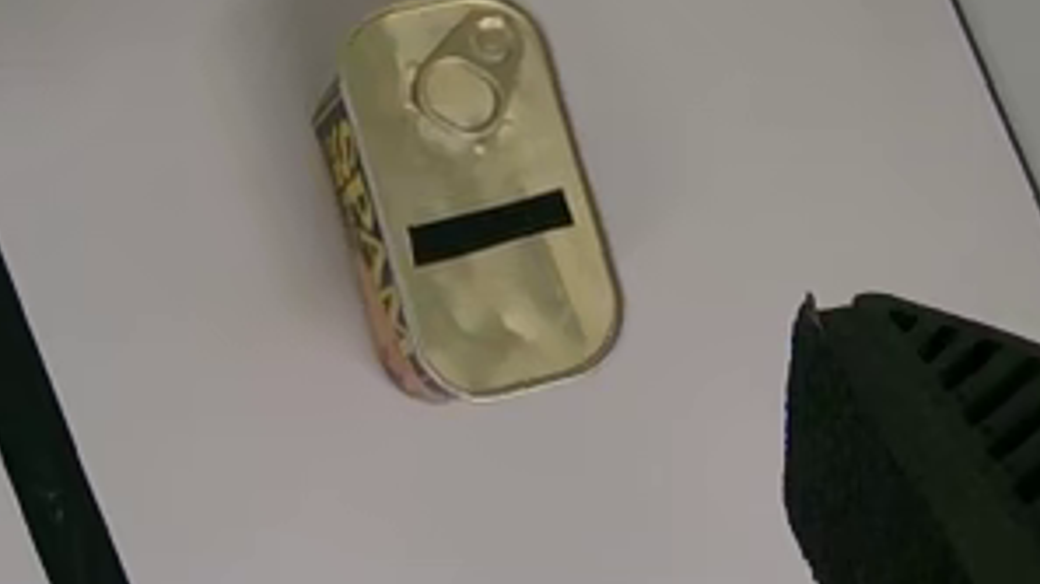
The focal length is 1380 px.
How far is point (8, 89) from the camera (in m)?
0.365
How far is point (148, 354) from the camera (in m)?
0.363
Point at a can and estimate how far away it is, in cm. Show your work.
Pixel: (470, 218)
Edge pixels: (410, 1), (517, 389)
Apparent span = √((517 - 410)² + (389 - 1)²) = 402 px
Physical span ≈ 10.0 cm
Depth = focal length · physical span / apparent span = 1380 · 10.0 / 402 = 34.3 cm
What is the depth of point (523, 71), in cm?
35.1
